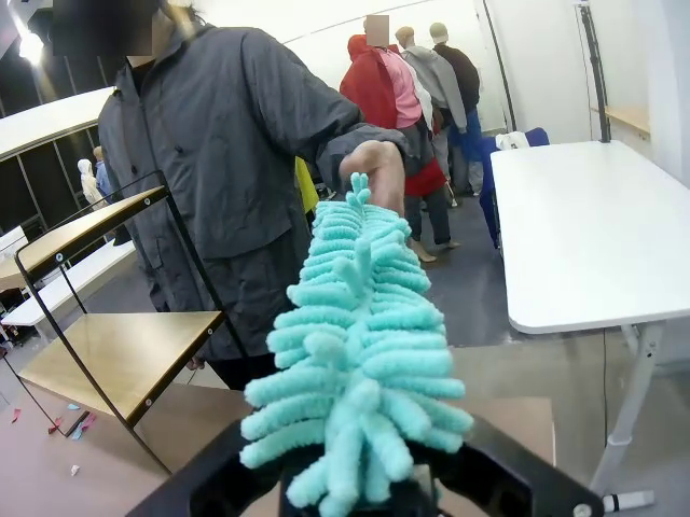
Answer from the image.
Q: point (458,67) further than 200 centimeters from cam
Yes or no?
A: Yes.
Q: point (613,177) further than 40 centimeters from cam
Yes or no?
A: Yes.
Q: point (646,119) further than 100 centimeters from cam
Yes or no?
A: Yes.
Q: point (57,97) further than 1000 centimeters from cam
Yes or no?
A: No.
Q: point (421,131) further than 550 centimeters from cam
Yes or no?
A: No.
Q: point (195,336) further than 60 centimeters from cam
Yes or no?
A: No.
